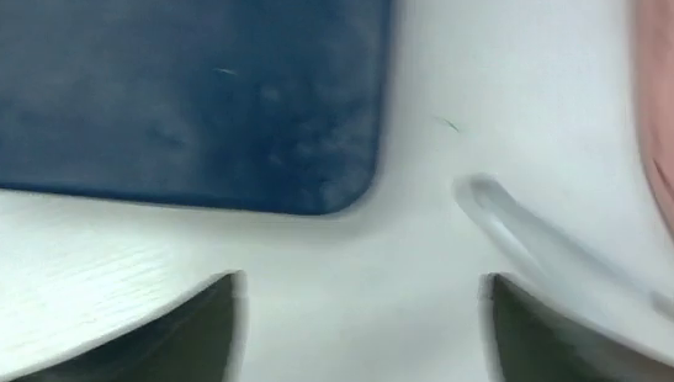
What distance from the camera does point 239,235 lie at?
0.272m

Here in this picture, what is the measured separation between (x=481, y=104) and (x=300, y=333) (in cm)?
15.8

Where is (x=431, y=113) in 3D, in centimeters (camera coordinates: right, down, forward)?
(5.2, -4.1, 28.8)

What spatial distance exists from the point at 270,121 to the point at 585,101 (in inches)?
7.75

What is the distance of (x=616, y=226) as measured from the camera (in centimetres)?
30.9

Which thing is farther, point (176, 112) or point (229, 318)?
point (176, 112)

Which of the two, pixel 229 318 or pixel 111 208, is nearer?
pixel 229 318

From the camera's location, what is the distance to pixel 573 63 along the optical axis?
0.302m

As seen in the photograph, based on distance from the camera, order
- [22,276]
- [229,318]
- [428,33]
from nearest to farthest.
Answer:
[229,318] → [22,276] → [428,33]

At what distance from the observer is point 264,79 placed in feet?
0.680

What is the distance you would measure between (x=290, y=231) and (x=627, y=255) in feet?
0.670

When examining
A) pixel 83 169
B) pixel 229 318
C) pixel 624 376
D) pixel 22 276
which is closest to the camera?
pixel 624 376

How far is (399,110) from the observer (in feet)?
0.936

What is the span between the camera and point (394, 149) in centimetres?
28.5

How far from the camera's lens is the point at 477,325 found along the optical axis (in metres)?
0.295

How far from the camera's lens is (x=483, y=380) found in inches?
11.68

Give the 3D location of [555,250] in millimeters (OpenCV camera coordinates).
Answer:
(128, 35, 303)

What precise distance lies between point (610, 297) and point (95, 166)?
11.26 inches

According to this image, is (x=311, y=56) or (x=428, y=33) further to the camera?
(x=428, y=33)

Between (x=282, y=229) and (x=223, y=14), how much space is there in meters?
0.112

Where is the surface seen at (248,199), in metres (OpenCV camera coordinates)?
(-0.034, 0.003, 0.208)

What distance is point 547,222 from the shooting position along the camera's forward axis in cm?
30.1

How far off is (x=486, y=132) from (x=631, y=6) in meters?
0.119
